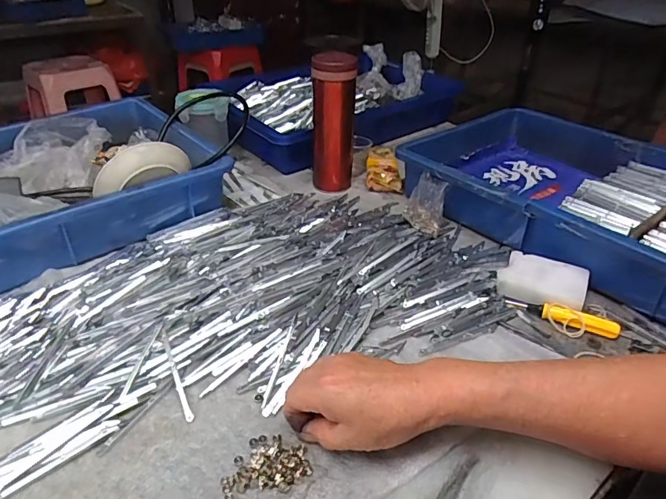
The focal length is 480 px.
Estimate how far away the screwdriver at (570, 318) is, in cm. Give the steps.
Edge pixels: (505, 299), (621, 332)
Actual size parallel to the image plane ≈ 12.1 cm
Size in pixels = √((621 − 505)² + (332 − 299)²) = 121 px
Depth = focal length × actual size ÷ size in pixels = 480 × 12.1 ÷ 121 = 48.0 cm
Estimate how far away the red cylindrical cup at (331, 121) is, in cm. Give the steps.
Edge pixels: (334, 50), (334, 192)
Actual size parallel to the image plane ≈ 20.2 cm
Size in pixels = 192 − 50 = 142 px
Depth = focal length × actual size ÷ size in pixels = 480 × 20.2 ÷ 142 = 68.3 cm
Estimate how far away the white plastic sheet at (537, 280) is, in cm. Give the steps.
Edge pixels: (498, 270), (586, 293)
Actual size parallel to the image plane ≈ 9.8 cm
Size in pixels = √((586 − 498)² + (293 − 270)²) = 91 px
Depth = focal length × actual size ÷ size in pixels = 480 × 9.8 ÷ 91 = 51.7 cm
